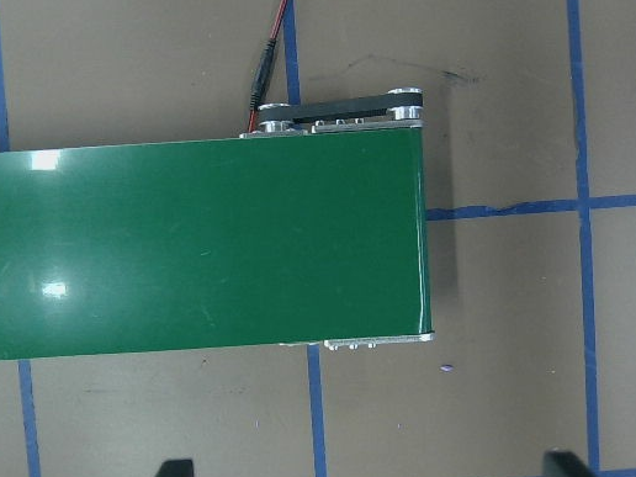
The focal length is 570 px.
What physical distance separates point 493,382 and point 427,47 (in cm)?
28.7

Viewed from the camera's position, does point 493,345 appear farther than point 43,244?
Yes

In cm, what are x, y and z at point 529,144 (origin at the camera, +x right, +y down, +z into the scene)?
(17.6, -7.8, 47.5)

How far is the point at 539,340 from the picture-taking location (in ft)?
1.578

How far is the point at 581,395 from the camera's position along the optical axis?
0.483 m

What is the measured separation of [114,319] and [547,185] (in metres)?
0.360

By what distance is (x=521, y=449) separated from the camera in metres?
0.484

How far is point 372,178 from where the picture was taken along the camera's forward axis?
1.335 feet

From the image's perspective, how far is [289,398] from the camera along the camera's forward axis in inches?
18.91

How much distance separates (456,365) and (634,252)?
178mm

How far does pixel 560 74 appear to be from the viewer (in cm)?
47.4

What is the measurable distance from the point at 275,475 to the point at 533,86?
392mm

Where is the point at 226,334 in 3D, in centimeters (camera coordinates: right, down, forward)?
(-6.6, 6.9, 40.8)

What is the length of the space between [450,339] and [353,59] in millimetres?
247

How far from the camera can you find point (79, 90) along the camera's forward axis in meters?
0.470

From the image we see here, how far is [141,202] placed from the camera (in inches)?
16.04

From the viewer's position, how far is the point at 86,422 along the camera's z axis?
479 millimetres

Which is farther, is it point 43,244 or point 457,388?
point 457,388

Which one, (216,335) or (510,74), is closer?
(216,335)

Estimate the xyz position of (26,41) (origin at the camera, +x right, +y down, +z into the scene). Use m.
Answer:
(-0.236, -0.160, 0.468)

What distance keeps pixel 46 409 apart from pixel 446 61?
0.444 m
